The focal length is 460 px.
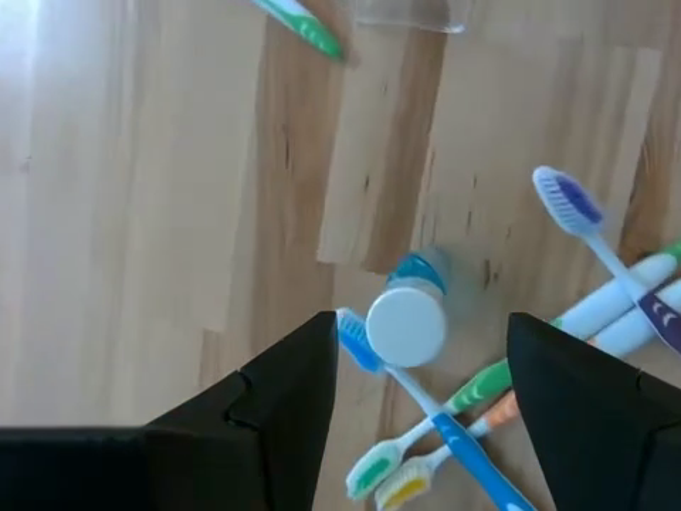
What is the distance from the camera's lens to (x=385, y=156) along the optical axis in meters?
0.230

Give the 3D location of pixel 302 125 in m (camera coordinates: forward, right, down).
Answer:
(0.240, -0.019, -0.067)

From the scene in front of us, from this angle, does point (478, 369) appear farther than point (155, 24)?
No

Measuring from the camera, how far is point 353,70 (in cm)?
23.0

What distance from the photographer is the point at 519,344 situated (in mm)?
92

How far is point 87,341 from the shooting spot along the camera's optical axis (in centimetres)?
29.2

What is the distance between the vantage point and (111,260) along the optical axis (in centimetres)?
28.1

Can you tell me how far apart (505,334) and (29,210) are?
28.8cm

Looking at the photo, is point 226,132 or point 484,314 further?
point 226,132

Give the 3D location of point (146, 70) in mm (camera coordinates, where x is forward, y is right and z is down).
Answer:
(261, -105, -101)

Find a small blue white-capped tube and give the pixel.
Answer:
[407, 325]

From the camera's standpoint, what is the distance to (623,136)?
0.198 meters

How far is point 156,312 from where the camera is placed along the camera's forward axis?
0.276 m

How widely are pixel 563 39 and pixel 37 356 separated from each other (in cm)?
35.0

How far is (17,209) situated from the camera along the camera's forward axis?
29.7cm

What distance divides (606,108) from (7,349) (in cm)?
37.4

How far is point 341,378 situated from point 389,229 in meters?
0.084
